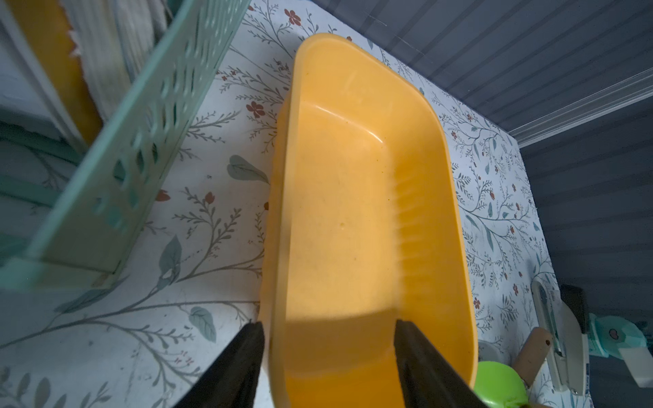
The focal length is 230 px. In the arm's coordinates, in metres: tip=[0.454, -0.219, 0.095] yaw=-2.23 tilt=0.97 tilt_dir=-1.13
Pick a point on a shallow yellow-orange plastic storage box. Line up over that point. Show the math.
Shallow yellow-orange plastic storage box: pixel (364, 262)
Where the gripper would land: (263, 319)
Offset right in the picture ≈ 0.088 m
Offset up in the picture ≈ 0.040 m
Picture right, in the arm's axes = (cos(yaw), sin(yaw)) = (cos(-2.23), sin(-2.23)) = (-0.612, -0.790)
Picture up, in the arm's axes = (-sin(yaw), cos(yaw)) = (0.790, -0.612)
Move = offset right · picture right + offset up · picture up = 0.088 · (-0.612, -0.790) + 0.040 · (0.790, -0.612) = (-0.022, -0.094) m
Target = tip + move = (0.454, -0.219) + (-0.022, -0.094) = (0.432, -0.313) m
Distance to move = √((-0.022)² + (-0.094)²) = 0.097 m
Lined up to begin with (within 0.02 m)? 0.097 ≥ 0.02, so no
